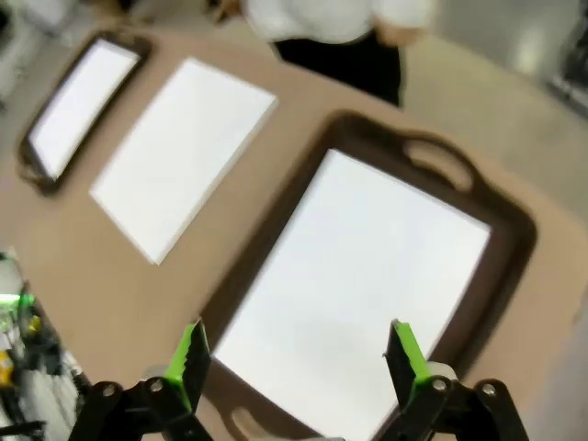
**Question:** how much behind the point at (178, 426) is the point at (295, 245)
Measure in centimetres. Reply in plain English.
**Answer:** Subtracting the depth of the point at (178, 426) from that of the point at (295, 245) gives 31.4 cm.

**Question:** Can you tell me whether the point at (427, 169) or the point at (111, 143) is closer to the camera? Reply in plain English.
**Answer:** Of the point at (427, 169) and the point at (111, 143), the shallower in depth is the point at (427, 169).

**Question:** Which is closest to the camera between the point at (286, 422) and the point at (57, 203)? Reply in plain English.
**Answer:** Between the point at (286, 422) and the point at (57, 203), the one closer to the camera is the point at (286, 422).

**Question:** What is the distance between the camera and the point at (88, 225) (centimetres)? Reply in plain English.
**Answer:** From the lens, the point at (88, 225) is about 52.3 cm away.

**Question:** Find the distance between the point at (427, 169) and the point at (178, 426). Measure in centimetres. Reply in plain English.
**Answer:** A string stretched from the point at (427, 169) to the point at (178, 426) would measure 35.8 cm.

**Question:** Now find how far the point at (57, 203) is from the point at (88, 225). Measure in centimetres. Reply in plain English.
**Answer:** The direct distance between the point at (88, 225) and the point at (57, 203) works out to 14.3 cm.

